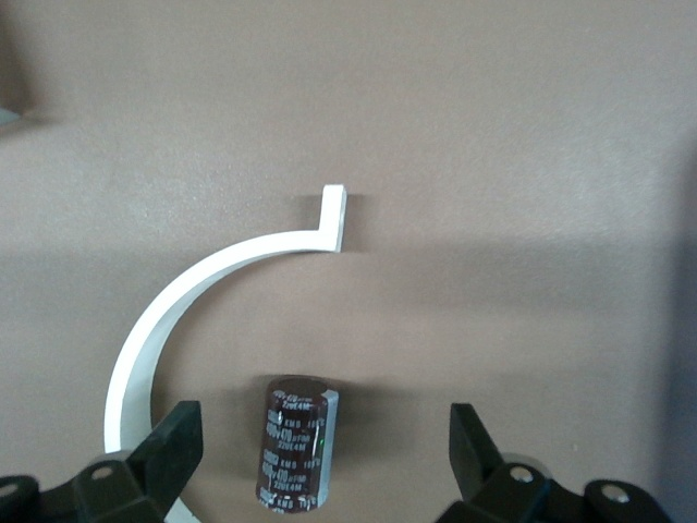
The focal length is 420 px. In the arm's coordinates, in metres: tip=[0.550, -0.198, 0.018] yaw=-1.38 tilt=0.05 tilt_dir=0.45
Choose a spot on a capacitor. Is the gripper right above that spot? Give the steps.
Capacitor: pixel (301, 402)
Going straight down, the gripper lands at: (325, 425)
Error right in the image ≈ -0.008 m
Error up in the image ≈ 0.010 m
Image right, in the arm's axes = (cos(yaw), sin(yaw)) = (cos(-1.38), sin(-1.38)) = (0.190, -0.982)
Image up, in the arm's axes = (-sin(yaw), cos(yaw)) = (0.982, 0.190)
Move = error right * image right + error up * image up = -0.008 * (0.190, -0.982) + 0.010 * (0.982, 0.190) = (0.008, 0.010) m
Target = tip + move = (0.550, -0.198) + (0.008, 0.010) = (0.558, -0.188) m
Length of the move = sqrt(0.008^2 + 0.010^2) = 0.013 m
Lined up (within 0.02 m)? 0.013 < 0.02, so yes
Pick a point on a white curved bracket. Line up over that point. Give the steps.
White curved bracket: pixel (126, 413)
Going straight down, the gripper lands at: (325, 425)
Error right in the image ≈ -0.081 m
Error up in the image ≈ 0.003 m
Image right, in the arm's axes = (cos(yaw), sin(yaw)) = (cos(-1.38), sin(-1.38)) = (0.190, -0.982)
Image up, in the arm's axes = (-sin(yaw), cos(yaw)) = (0.982, 0.190)
Move = error right * image right + error up * image up = -0.081 * (0.190, -0.982) + 0.003 * (0.982, 0.190) = (-0.012, 0.080) m
Target = tip + move = (0.550, -0.198) + (-0.012, 0.080) = (0.538, -0.118) m
Length of the move = sqrt((-0.012)^2 + 0.080^2) = 0.081 m
Lined up to begin with (within 0.02 m)? 0.081 >= 0.02, so no
